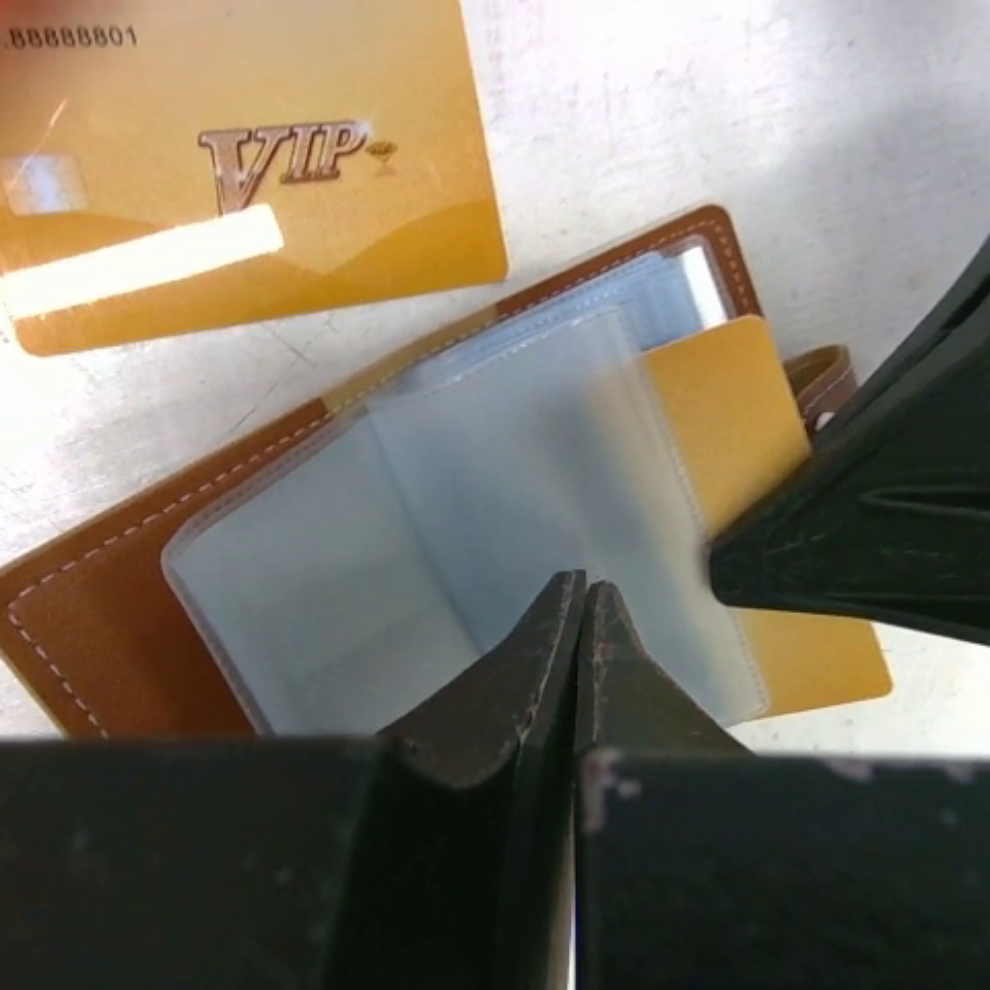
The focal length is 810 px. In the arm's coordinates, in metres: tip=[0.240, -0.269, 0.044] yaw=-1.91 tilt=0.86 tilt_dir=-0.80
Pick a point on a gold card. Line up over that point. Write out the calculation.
Gold card: at (196, 163)
Where the gripper would land: (527, 566)
Offset right in the image ~ -0.060 m
Offset up in the image ~ 0.075 m
Image right, in the arm's axes = (cos(yaw), sin(yaw)) = (cos(-1.91), sin(-1.91)) = (-0.333, -0.943)
Image up, in the arm's axes = (-sin(yaw), cos(yaw)) = (0.943, -0.333)
Move = offset right * image right + offset up * image up = -0.060 * (-0.333, -0.943) + 0.075 * (0.943, -0.333) = (0.091, 0.032) m
Goal = tip + move = (0.240, -0.269) + (0.091, 0.032) = (0.331, -0.237) m
Distance to move = sqrt(0.091**2 + 0.032**2) = 0.096 m
Already lined up (within 0.02 m)? 0.096 >= 0.02, so no
